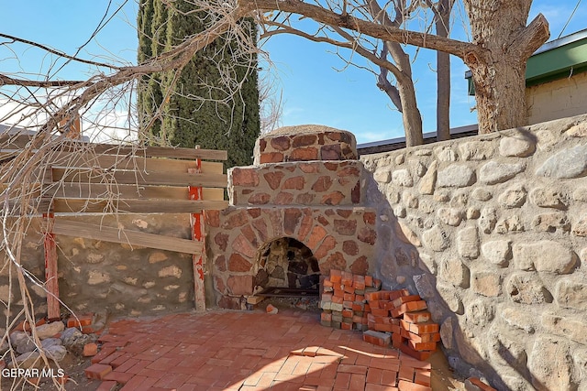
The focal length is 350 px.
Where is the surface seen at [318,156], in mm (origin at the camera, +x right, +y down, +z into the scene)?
(311, -486, 4254)

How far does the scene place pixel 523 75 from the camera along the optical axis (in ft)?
9.27

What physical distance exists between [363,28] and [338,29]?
2692 mm

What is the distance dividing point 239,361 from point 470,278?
1.89 meters

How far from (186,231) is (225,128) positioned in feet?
14.2

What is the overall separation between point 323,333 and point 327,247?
0.90 meters

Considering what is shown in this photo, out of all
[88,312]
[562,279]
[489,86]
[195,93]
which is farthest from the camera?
[195,93]

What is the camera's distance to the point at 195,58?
7406mm

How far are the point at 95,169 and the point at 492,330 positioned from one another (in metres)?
2.58

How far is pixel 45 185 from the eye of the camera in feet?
11.2

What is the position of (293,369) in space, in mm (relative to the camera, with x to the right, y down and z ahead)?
(-3, 1307, 2590)

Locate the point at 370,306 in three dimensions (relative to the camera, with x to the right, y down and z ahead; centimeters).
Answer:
(73, 105, 328)

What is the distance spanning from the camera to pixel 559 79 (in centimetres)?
445

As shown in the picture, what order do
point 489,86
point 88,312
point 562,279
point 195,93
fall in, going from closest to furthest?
1. point 562,279
2. point 489,86
3. point 88,312
4. point 195,93

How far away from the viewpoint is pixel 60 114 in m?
1.38

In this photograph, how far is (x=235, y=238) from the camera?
4.12 meters

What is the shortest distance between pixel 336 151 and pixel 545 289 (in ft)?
8.55

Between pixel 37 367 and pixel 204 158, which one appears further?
pixel 204 158

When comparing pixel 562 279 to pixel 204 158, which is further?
pixel 204 158

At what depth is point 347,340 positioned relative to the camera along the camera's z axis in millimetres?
3105

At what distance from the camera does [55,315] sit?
135 inches

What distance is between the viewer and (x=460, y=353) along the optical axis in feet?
8.52

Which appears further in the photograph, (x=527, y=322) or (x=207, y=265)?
(x=207, y=265)
